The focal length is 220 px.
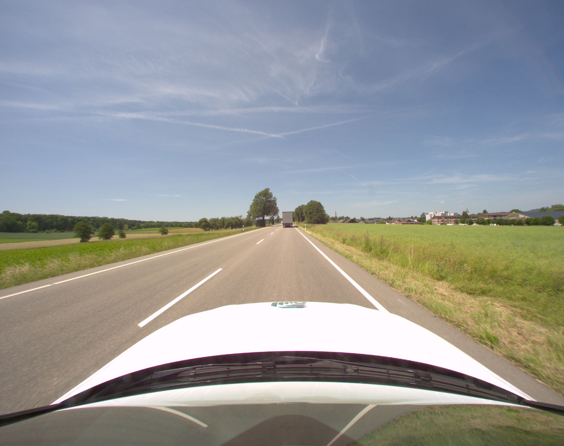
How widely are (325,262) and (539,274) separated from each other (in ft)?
18.8

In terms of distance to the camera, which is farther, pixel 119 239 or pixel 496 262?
pixel 119 239

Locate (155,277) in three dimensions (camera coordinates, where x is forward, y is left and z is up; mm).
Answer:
(6288, 3640, -1532)

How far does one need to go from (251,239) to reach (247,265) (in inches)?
464

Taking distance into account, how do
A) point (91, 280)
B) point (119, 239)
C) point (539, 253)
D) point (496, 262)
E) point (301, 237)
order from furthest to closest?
point (119, 239) > point (301, 237) > point (539, 253) > point (496, 262) > point (91, 280)

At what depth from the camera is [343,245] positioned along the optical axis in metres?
15.6

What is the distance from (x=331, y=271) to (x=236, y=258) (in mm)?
4334

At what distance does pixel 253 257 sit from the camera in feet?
30.8

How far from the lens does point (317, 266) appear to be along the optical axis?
727 centimetres

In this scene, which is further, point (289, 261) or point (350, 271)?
point (289, 261)

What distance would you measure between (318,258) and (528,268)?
243 inches

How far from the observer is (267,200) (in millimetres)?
73421

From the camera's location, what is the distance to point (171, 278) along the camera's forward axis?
5983 mm

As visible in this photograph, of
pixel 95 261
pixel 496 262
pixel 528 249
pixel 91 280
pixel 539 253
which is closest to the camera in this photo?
pixel 91 280

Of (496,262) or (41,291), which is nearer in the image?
(41,291)

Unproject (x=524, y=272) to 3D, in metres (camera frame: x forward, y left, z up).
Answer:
(5.92, -6.77, -1.37)

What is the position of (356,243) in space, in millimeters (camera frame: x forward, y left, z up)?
(14241, -4986, -1344)

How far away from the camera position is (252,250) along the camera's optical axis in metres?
11.7

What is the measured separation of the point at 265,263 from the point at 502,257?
7741 millimetres

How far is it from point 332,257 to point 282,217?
4440cm

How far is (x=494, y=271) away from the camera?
6329 mm

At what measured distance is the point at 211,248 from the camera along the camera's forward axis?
1300 centimetres

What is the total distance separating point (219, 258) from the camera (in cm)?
938
